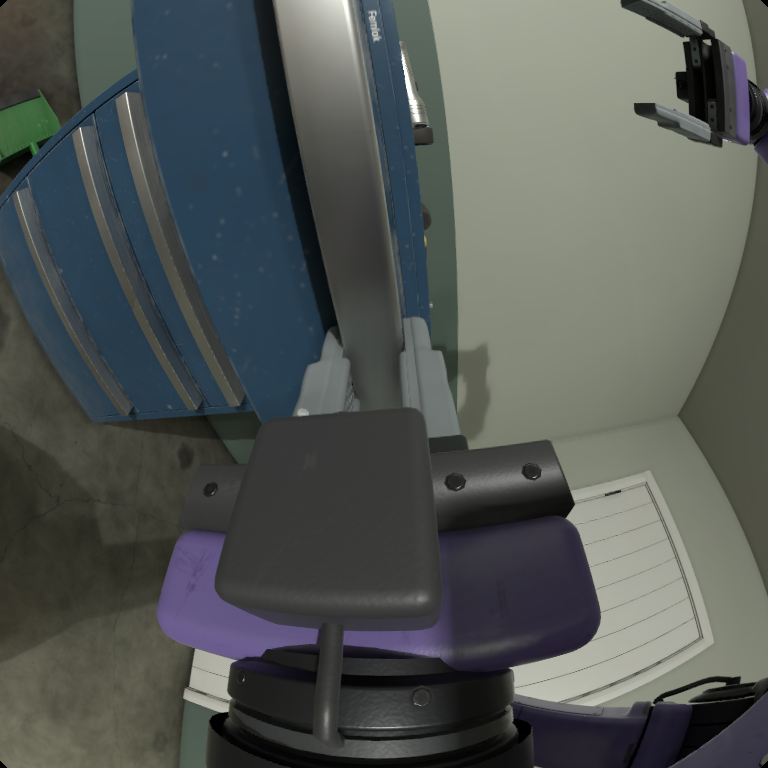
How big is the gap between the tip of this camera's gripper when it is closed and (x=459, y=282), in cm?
85.8

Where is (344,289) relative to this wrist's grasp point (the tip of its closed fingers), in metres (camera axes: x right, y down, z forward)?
(-0.012, -0.015, -0.045)

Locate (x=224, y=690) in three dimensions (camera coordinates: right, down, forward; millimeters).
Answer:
(-587, 1128, 703)

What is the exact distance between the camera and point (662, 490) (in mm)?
1059

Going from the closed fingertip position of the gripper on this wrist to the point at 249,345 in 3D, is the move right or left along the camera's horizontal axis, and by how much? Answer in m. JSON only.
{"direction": "left", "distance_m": 0.072}

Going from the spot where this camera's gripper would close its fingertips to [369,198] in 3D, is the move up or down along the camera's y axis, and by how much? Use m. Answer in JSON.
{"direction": "up", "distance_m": 0.040}

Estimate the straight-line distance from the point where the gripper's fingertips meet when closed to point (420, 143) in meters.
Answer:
0.526

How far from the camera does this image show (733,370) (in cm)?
88.7

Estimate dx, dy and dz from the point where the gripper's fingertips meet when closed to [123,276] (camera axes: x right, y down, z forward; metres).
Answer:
(-0.428, -0.159, 0.236)

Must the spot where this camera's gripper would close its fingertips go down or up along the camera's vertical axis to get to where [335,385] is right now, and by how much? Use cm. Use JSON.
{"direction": "down", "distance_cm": 1.9}

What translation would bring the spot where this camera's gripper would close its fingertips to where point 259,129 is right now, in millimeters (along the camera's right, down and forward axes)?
(-49, -86, -60)

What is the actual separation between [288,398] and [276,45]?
0.617 feet

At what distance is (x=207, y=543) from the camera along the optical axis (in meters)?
0.060

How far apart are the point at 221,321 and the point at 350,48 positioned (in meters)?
0.142

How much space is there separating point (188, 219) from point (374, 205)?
0.314 feet

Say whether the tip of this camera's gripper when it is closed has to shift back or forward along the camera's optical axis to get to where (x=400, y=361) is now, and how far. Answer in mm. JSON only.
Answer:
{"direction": "back", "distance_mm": 34}

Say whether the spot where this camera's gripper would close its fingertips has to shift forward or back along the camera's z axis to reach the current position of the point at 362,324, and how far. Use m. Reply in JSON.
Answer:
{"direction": "back", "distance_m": 0.035}

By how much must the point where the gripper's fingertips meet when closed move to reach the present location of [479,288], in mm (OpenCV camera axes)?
(297, -276, 785)

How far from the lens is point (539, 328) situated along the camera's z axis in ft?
3.370

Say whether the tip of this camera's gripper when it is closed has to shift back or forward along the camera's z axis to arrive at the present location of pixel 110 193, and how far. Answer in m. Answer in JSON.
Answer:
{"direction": "forward", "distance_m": 0.167}
